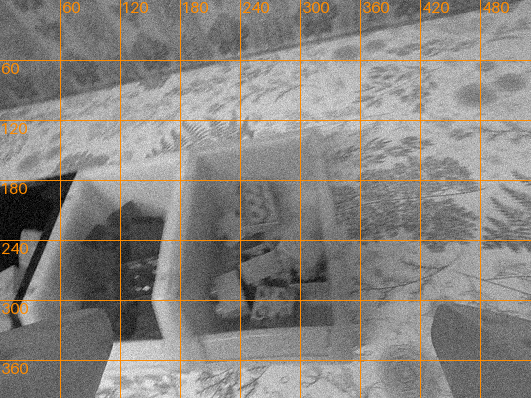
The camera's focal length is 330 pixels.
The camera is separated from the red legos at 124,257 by 287 millimeters.
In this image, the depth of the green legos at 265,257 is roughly 265 millimeters.
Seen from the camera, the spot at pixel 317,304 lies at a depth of 268 millimeters.
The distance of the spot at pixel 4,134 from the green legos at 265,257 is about 561 millimeters.
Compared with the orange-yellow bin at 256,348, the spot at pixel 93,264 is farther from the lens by 59 millimeters.
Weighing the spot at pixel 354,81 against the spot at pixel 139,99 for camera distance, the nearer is the spot at pixel 354,81.
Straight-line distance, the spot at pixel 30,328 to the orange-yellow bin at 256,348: 167 millimeters.
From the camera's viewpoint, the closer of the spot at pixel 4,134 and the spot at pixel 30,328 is the spot at pixel 30,328.
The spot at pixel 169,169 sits 301 millimeters from the camera.
